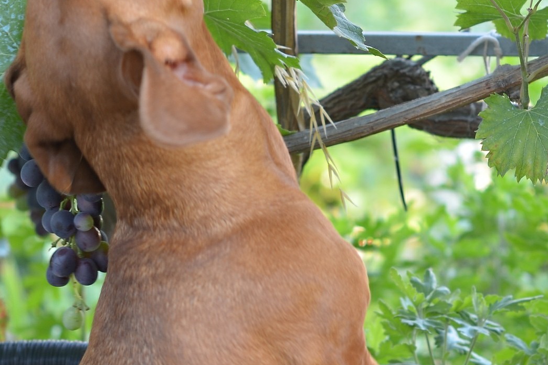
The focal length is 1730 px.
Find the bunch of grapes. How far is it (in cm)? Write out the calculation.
Pixel: (64, 227)
Edges: (23, 145), (80, 324)
Size in the image = sqrt((80 - 23)^2 + (324 - 145)^2) = 188 px
Real size: about 9.3 cm
Distance from the camera = focal length * real size / size in the image = 1730 * 9.3 / 188 = 85.6 cm
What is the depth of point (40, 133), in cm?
77.5
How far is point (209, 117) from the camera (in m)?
0.673
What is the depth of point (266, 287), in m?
0.749
